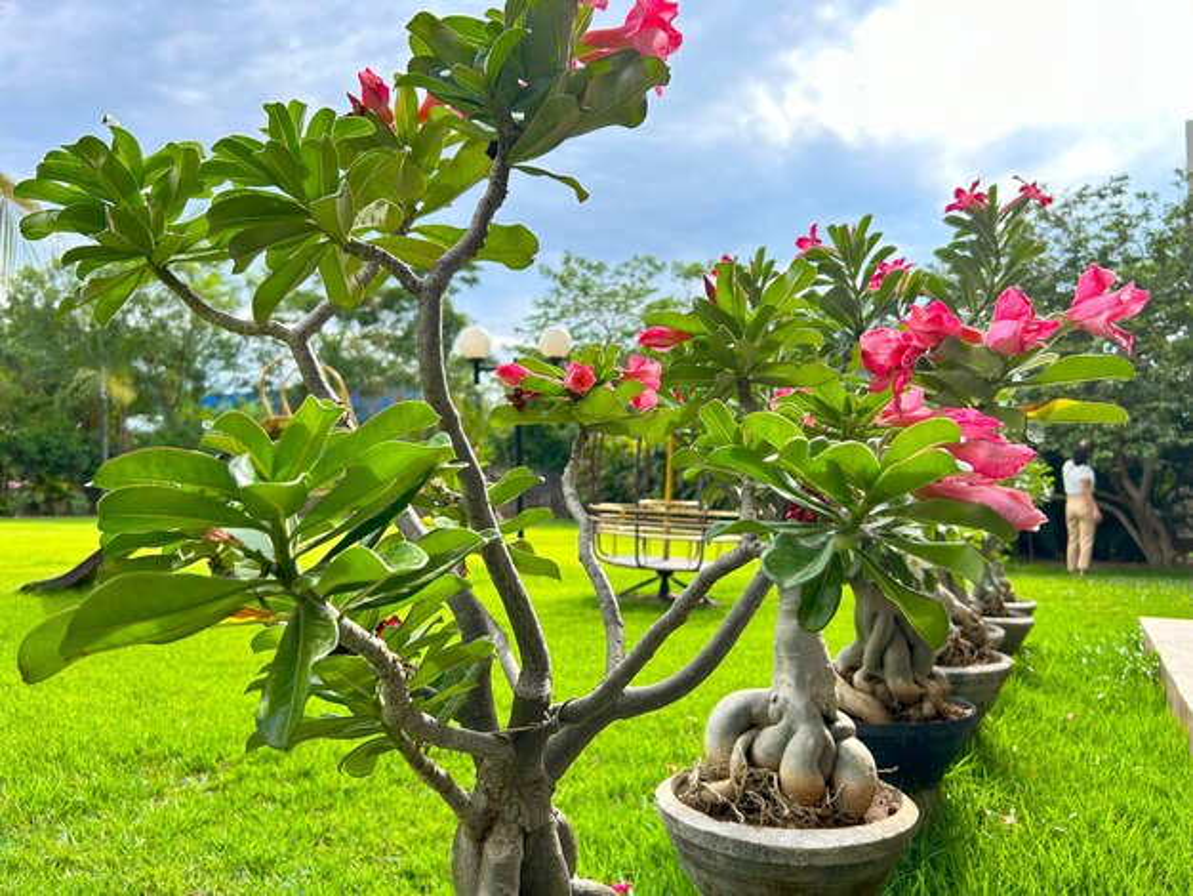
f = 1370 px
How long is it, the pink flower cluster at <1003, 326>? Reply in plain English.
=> The true length of the pink flower cluster at <1003, 326>, not its pixel size, is 0.32 m.
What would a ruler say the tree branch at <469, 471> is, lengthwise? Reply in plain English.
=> The actual length of the tree branch at <469, 471> is close to 0.60 m.
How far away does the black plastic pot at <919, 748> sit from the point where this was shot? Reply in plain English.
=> In camera coordinates, the black plastic pot at <919, 748> has a depth of 2.47 m.
